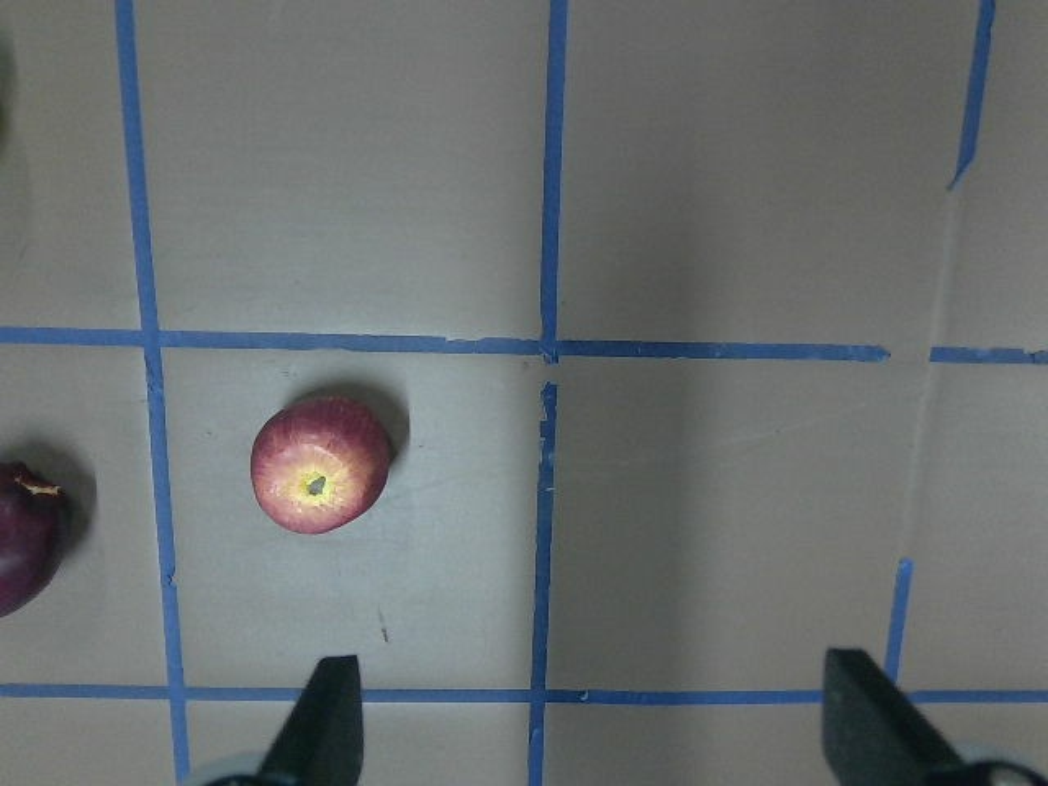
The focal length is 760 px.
The width of the red apple is 7.5 cm.
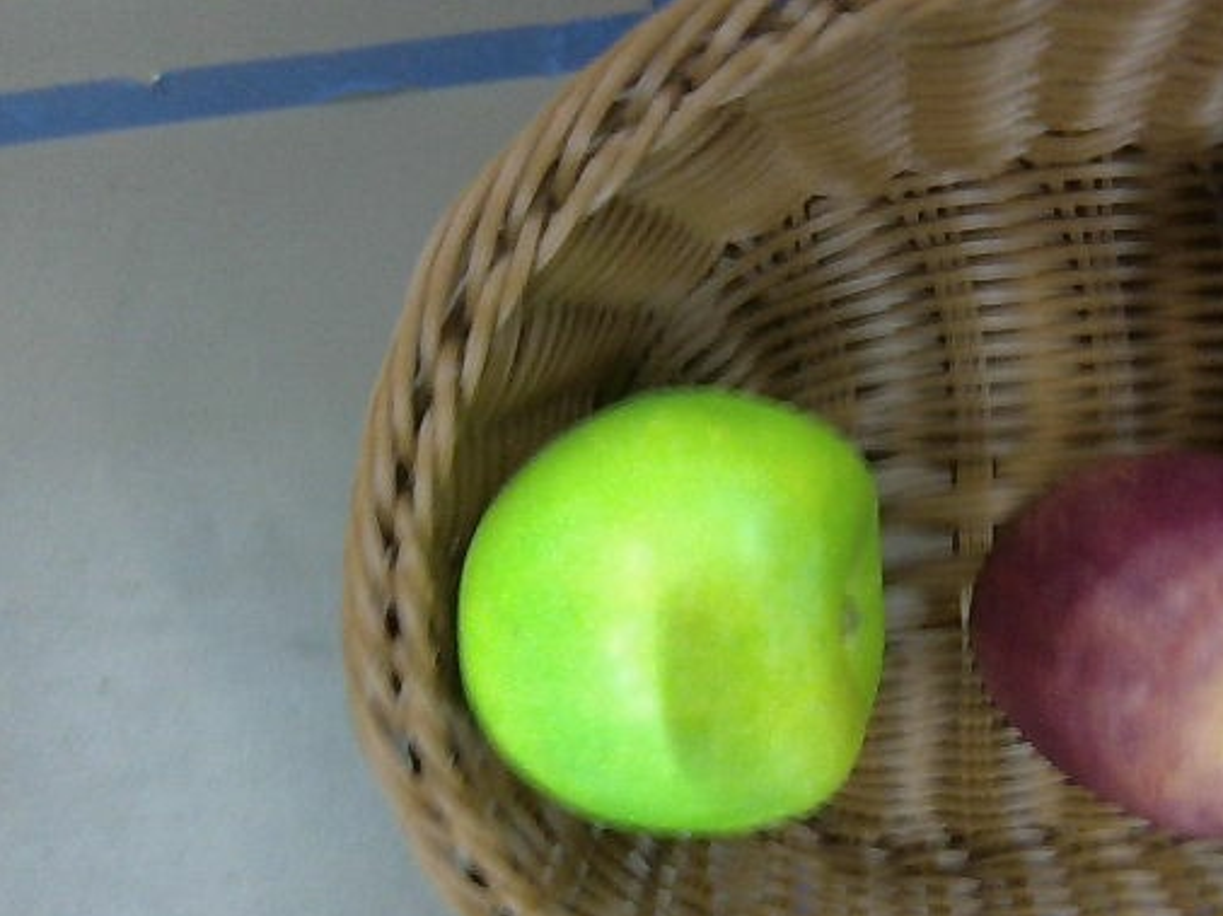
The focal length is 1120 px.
The width of the green apple @ (673, 612) is 7.9 cm.
